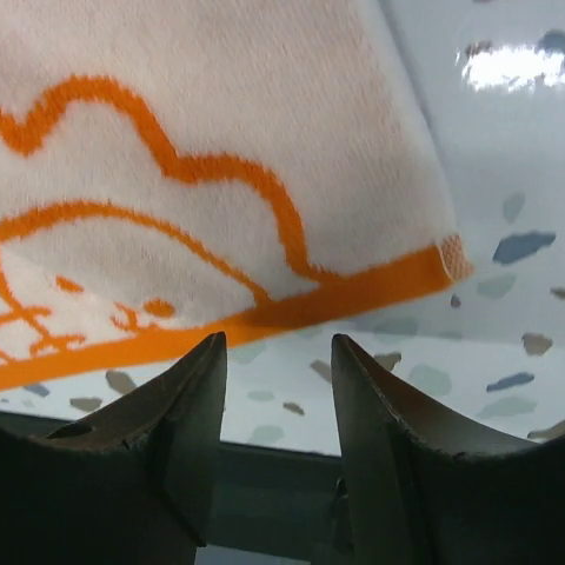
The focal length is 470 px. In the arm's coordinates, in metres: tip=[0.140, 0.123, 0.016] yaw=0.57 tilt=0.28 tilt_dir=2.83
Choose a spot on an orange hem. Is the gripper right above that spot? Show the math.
Orange hem: at (418, 276)
Going straight down, the gripper lands at: (285, 318)
Offset right in the picture ~ 0.040 m
Offset up in the picture ~ 0.024 m
Picture right, in the arm's axes = (cos(yaw), sin(yaw)) = (cos(0.57), sin(0.57)) = (0.842, 0.540)
Picture up, in the arm's axes = (-sin(yaw), cos(yaw)) = (-0.540, 0.842)
Move = offset right * picture right + offset up * picture up = 0.040 * (0.842, 0.540) + 0.024 * (-0.540, 0.842) = (0.021, 0.042) m
New position = tip + move = (0.140, 0.123) + (0.021, 0.042) = (0.161, 0.165) m
Distance to move = sqrt(0.021**2 + 0.042**2) = 0.047 m
Lined up (within 0.02 m)? 0.047 >= 0.02, so no
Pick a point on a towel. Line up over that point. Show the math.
Towel: at (135, 177)
Going straight down, the gripper lands at: (285, 318)
Offset right in the picture ~ -0.043 m
Offset up in the picture ~ 0.049 m
Picture right, in the arm's axes = (cos(yaw), sin(yaw)) = (cos(0.57), sin(0.57)) = (0.842, 0.540)
Picture up, in the arm's axes = (-sin(yaw), cos(yaw)) = (-0.540, 0.842)
Move = offset right * picture right + offset up * picture up = -0.043 * (0.842, 0.540) + 0.049 * (-0.540, 0.842) = (-0.063, 0.018) m
New position = tip + move = (0.140, 0.123) + (-0.063, 0.018) = (0.077, 0.141) m
Distance to move = sqrt((-0.063)**2 + 0.018**2) = 0.066 m
Already lined up (within 0.02 m)? 0.066 >= 0.02, so no
